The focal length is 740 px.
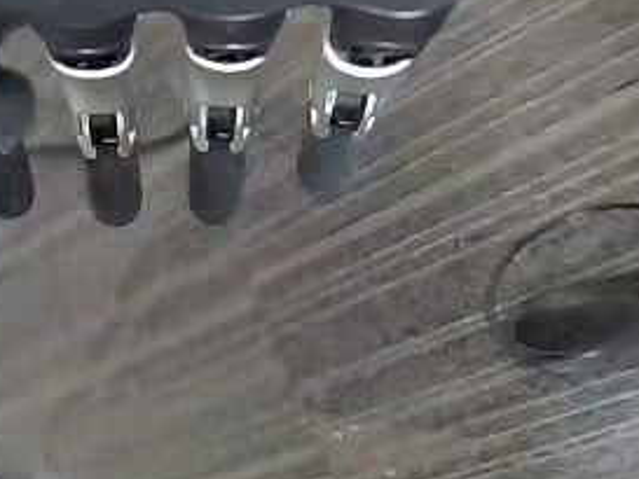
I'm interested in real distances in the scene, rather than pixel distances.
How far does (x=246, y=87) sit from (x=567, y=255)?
1.408ft

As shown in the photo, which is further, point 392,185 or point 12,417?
point 12,417

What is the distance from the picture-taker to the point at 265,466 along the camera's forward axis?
60.2 centimetres

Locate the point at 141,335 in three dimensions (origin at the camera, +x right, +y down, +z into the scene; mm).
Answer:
(-152, 82, 622)

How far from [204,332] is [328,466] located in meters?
0.147

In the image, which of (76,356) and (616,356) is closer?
(616,356)

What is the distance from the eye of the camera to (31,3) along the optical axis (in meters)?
0.063

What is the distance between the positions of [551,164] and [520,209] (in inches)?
1.34

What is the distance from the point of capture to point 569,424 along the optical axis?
559mm

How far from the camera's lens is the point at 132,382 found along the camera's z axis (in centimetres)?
62.5

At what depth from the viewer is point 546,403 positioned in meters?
0.561

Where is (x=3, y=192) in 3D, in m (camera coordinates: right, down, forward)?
(-0.081, -0.013, 0.181)

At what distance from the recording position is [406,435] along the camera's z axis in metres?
0.579

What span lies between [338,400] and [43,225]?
0.993 feet

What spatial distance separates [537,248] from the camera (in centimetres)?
56.0

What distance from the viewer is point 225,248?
60.3 centimetres

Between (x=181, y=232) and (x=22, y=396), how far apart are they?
0.748 ft

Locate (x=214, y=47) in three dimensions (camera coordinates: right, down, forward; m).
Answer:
(-0.021, -0.038, 0.150)

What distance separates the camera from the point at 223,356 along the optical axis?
60.7 centimetres

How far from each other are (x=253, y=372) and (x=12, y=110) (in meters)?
0.551
